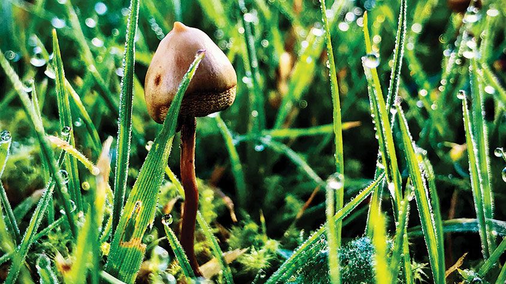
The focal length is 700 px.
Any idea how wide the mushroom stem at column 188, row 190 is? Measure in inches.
Something like 0.1 in.
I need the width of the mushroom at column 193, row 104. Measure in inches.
I'd say 0.6 in.
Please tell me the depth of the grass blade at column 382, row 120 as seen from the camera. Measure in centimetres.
11.6 cm.
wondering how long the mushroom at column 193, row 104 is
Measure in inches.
Roughly 1.6 in at its longest.
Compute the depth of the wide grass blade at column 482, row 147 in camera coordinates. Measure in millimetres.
About 127 mm.
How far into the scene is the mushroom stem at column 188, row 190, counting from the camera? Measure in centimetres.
Looks like 12.2 cm.
